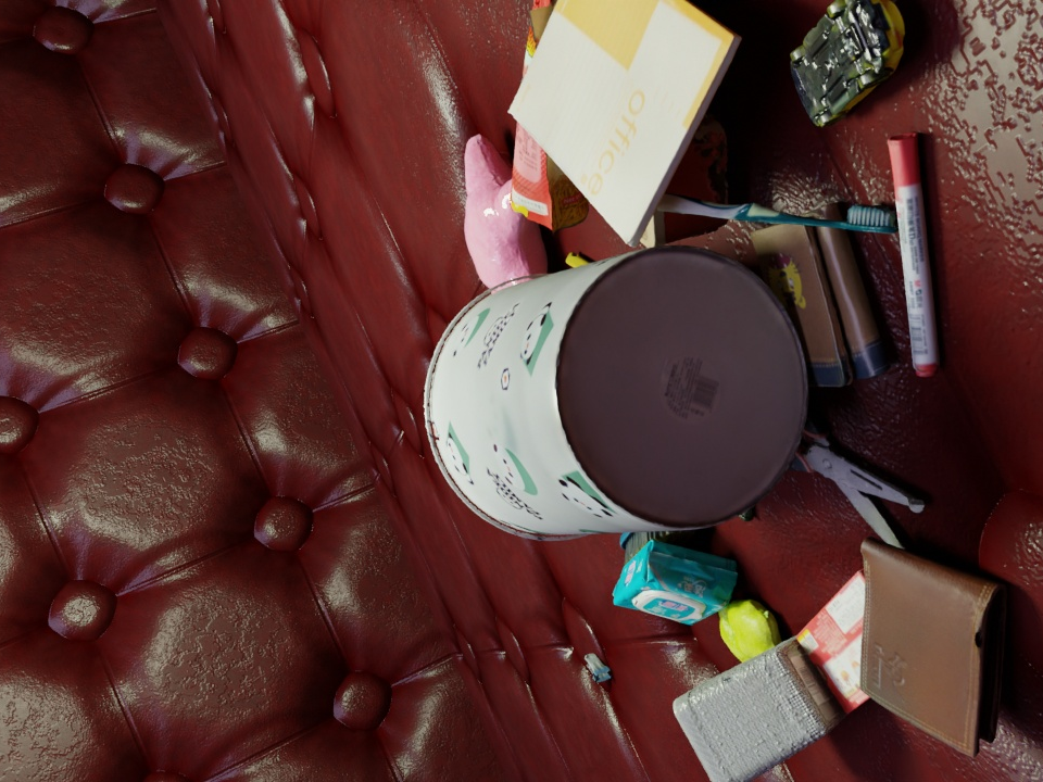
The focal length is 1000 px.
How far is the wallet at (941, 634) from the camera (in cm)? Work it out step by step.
Edge pixels: (868, 538), (973, 756)
Physical span ~ 16.3 cm
Span in the image = sqrt((973 - 868)**2 + (756 - 538)**2) = 242 px
Depth = focal length * physical span / span in the image = 1000 * 16.3 / 242 = 67.4 cm
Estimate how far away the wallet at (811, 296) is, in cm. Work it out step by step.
Edge pixels: (796, 226), (847, 385)
Physical span ~ 11.1 cm
Span in the image = sqrt((847 - 796)**2 + (385 - 226)**2) = 167 px
Depth = focal length * physical span / span in the image = 1000 * 11.1 / 167 = 66.5 cm
